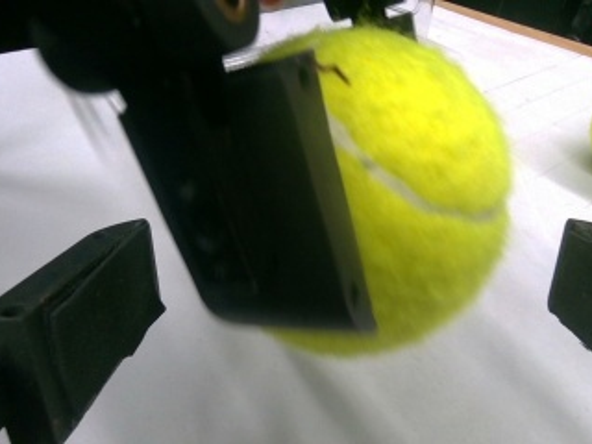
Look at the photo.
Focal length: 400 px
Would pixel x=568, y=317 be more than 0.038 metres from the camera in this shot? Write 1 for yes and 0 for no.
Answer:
1
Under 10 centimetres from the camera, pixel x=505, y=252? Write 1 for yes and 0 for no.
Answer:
0
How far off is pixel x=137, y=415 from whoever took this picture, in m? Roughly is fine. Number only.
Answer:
0.13
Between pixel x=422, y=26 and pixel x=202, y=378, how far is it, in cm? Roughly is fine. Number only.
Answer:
40
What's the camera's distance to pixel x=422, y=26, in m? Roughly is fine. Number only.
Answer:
0.41
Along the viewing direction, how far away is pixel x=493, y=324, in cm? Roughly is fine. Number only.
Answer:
15
